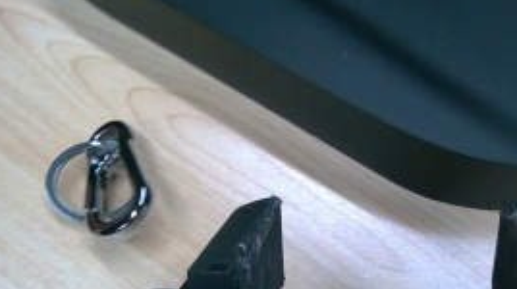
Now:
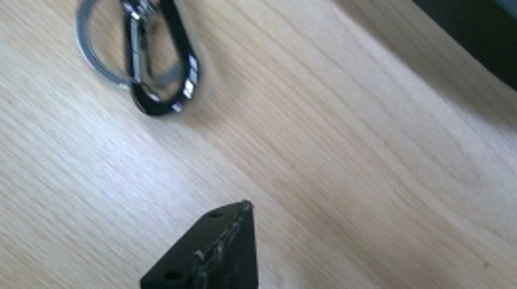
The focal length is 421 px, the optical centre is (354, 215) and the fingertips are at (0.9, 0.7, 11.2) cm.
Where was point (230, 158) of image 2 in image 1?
[174, 273]
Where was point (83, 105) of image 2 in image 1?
[40, 242]
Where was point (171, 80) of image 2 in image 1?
[122, 209]
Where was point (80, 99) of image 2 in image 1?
[37, 238]
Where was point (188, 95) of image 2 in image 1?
[135, 214]
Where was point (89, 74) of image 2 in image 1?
[50, 216]
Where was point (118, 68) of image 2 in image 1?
[78, 208]
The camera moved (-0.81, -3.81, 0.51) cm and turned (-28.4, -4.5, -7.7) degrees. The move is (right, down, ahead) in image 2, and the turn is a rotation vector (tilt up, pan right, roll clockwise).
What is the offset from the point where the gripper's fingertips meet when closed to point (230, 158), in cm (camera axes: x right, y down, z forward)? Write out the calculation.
Same point in image 1: (174, 273)
Lens distortion: small
Corrected for the turn = (174, 273) rotated by (28.4, 4.5, 7.7) degrees = (209, 35)
Shift in y = 35 - 158 = -123 px
Pixels from centre = 35 - 215 = -180 px
Depth = (focal length * move down - pixels from centre * move ahead) / shift = (421 * (-3.81) - (-180) * 0.51) / (-123) = (-1604.01 - (-91.8)) / (-123) = -1512.21 / (-123) = 12.3 cm
Right of the camera = (x - centre x) * depth / focal length = (230 - 354) * 12.3 / 421 = -3.6 cm
Down from the camera = (y - centre y) * depth / focal length = (158 - 215) * 12.3 / 421 = -1.7 cm
Offset = (right, down, depth) - fingertips = (-3.6, -1.7, 12.3) - (0.9, 0.7, 11.2) = (-4.5, -2.4, 1.1) cm
Between the fingers? no
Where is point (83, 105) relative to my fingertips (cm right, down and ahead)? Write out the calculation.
Same point in image 1: (40, 242)
Lens distortion: small
Corrected for the turn = (40, 242) rotated by (28.4, 4.5, 7.7) degrees = (69, -19)
Shift in y = -19 - 105 = -124 px
Pixels from centre = -19 - 215 = -234 px
Depth = (focal length * move down - pixels from centre * move ahead) / shift = (421 * (-3.81) - (-234) * 0.51) / (-124) = (-1604.01 - (-119.34)) / (-124) = -1484.67 / (-124) = 12.0 cm
Right of the camera = (x - centre x) * depth / focal length = (83 - 354) * 12.0 / 421 = -7.7 cm
Down from the camera = (y - centre y) * depth / focal length = (105 - 215) * 12.0 / 421 = -3.1 cm
Offset = (right, down, depth) - fingertips = (-7.7, -3.1, 12.0) - (0.9, 0.7, 11.2) = (-8.6, -3.8, 0.8) cm
Between the fingers? no
